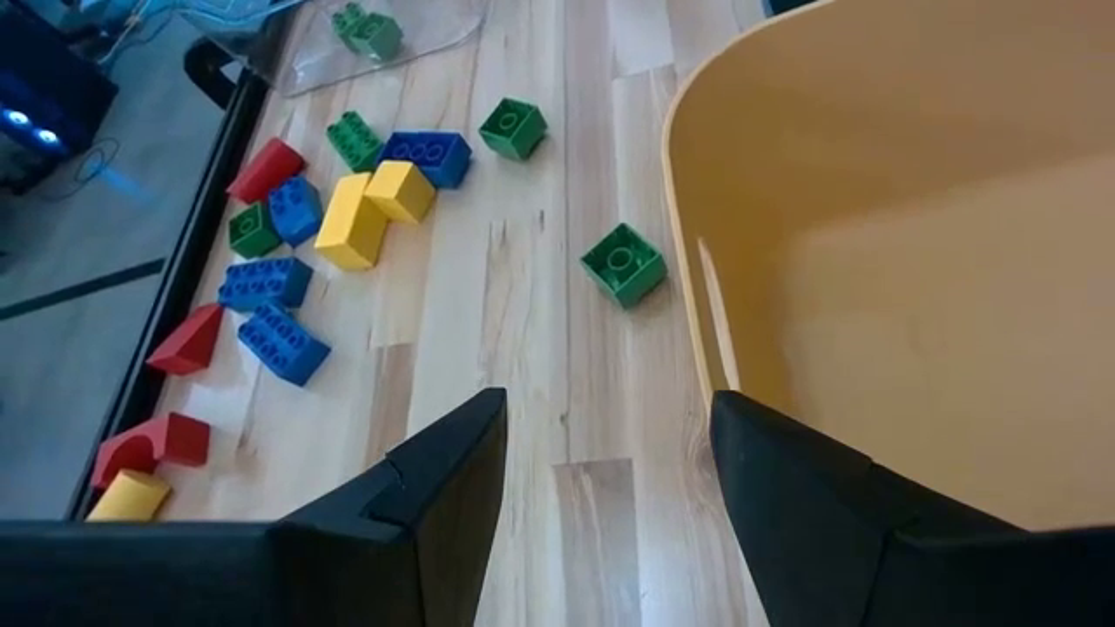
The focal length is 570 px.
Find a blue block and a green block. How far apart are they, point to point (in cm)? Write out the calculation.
Blue block: pixel (291, 354), depth ≈ 35.4 cm
Green block: pixel (624, 263), depth ≈ 30.2 cm
Difference in the image plane ≈ 21.0 cm
Depth difference = 35.4 - 30.2 = 5.2 cm
Distance = sqrt(difference in the image plane^2 + depth difference^2) = sqrt(21.0^2 + 5.2^2) = 21.6 cm
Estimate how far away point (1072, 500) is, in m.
0.194
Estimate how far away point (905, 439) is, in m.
0.222
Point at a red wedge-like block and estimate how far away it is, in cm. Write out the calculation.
Location: (183, 354)
Edges: (178, 329), (210, 361)
Size in the image = sqrt((210 - 178)^2 + (361 - 329)^2) = 45 px
True size ≈ 3.4 cm
Distance from the camera = focal length * true size / size in the image = 570 * 3.4 / 45 = 43.1 cm
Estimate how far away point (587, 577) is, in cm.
24.8
